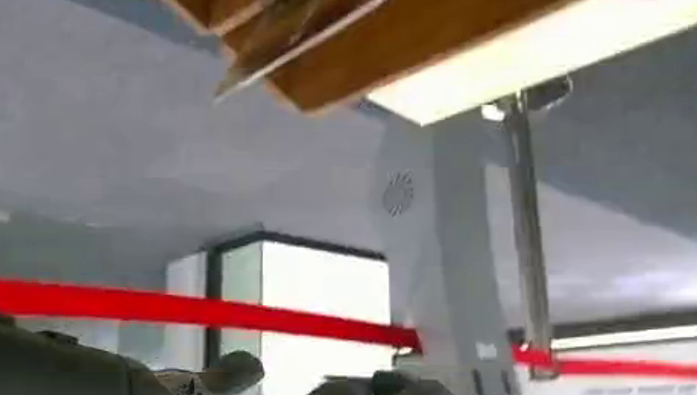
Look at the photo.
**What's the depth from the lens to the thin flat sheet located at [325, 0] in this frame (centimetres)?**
The thin flat sheet located at [325, 0] sits about 15.6 centimetres away.

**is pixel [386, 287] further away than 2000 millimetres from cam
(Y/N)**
Y.

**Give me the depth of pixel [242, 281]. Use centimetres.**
Depth: 362.4 centimetres.

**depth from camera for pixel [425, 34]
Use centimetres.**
17.4 centimetres.

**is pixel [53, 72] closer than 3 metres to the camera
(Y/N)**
Y.

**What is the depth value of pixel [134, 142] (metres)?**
Pixel [134, 142] sits about 2.418 metres away.

